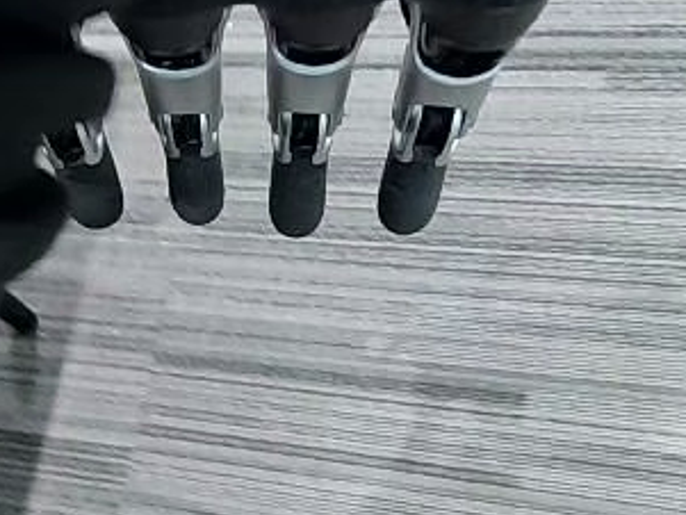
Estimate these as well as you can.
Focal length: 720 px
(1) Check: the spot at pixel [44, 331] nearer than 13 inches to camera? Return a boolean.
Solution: False
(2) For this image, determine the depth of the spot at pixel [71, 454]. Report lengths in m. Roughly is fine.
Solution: 0.58 meters
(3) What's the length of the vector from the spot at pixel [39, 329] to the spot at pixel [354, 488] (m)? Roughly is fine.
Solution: 0.32 meters
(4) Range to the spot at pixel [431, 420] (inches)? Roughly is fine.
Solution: 23 inches
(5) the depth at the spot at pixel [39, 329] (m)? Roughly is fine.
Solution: 0.64 meters
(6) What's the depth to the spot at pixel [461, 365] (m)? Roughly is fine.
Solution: 0.60 meters
